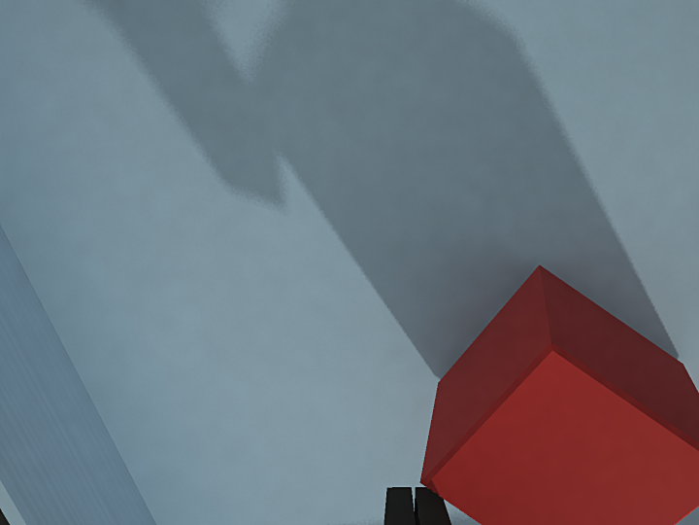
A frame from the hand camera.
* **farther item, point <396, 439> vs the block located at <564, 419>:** Point <396, 439>
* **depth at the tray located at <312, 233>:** 14.3 cm
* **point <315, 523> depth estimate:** 17.3 cm
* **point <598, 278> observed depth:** 13.2 cm
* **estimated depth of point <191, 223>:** 14.9 cm
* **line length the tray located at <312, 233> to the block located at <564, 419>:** 6.8 cm
